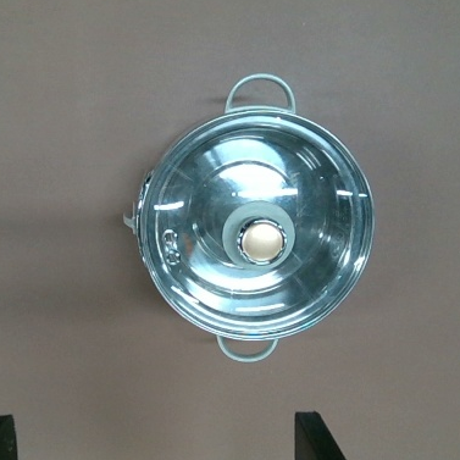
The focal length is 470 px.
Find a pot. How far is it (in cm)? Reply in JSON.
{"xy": [256, 236], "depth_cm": 43.8}
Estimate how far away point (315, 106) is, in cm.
58.4
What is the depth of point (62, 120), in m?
0.595
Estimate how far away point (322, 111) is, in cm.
58.5
